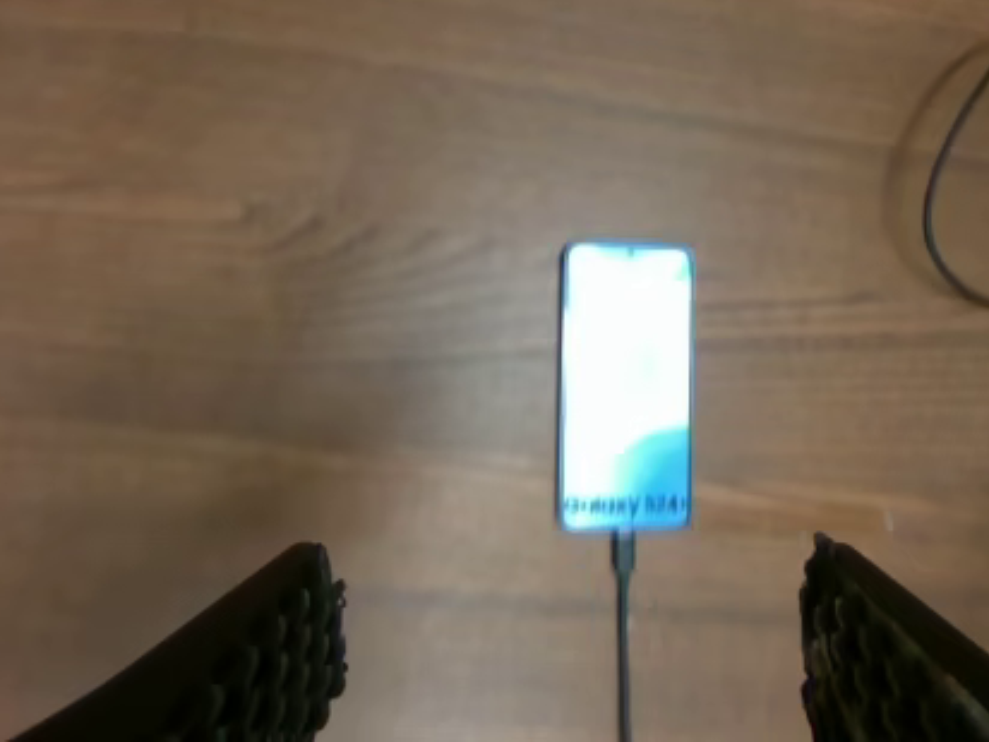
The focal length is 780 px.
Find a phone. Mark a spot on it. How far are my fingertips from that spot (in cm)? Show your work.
Where the fingertips would meet: pixel (541, 587), depth ≈ 9.5 cm
Phone: pixel (625, 322), depth ≈ 43.7 cm
Ahead = object depth - fingertip depth = 43.7 - 9.5 = 34.2 cm
Right of the fingertips ≈ 4.3 cm
Down from the fingertips ≈ -2.7 cm
Straight-line distance = sqrt(ahead^2 + right^2 + down^2) = sqrt(34.2^2 + 4.3^2 + (-2.7)^2) = 34.6 cm
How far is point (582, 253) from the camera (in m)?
0.43
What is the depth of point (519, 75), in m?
0.44
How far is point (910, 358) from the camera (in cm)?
47.9
